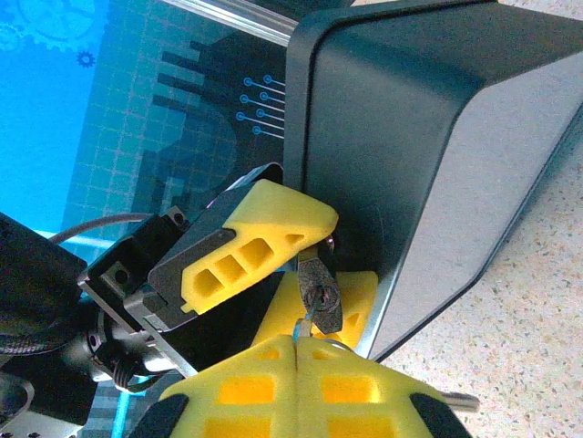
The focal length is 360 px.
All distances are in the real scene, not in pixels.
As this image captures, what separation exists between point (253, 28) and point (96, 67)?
0.312 metres

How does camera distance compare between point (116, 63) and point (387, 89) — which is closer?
point (387, 89)

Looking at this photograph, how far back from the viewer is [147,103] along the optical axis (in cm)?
68.3

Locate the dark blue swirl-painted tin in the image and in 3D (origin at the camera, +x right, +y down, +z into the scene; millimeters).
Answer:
[411, 119], at (35, -31, 106)

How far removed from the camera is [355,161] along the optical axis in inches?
5.08

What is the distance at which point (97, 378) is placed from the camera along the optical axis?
195mm

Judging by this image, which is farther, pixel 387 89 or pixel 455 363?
pixel 455 363

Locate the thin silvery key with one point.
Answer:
(308, 323)

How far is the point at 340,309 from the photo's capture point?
0.411 feet

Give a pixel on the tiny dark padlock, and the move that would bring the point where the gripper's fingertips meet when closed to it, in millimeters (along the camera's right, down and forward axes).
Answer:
(319, 294), offset (8, -10, 31)

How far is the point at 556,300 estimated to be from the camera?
0.207 metres

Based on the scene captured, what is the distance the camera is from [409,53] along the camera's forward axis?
0.352ft

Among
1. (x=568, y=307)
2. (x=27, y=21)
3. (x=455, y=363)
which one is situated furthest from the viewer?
(x=27, y=21)

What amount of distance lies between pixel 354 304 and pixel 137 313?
0.279ft

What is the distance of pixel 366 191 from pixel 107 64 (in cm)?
70.4

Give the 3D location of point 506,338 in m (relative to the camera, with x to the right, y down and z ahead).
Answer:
(0.140, 0.076, 0.231)

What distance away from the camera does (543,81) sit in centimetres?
12.8

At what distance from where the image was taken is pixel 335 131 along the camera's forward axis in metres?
0.131

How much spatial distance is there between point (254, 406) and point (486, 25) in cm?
16.1

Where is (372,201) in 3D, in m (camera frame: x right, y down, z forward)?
(0.029, -0.008, 0.130)
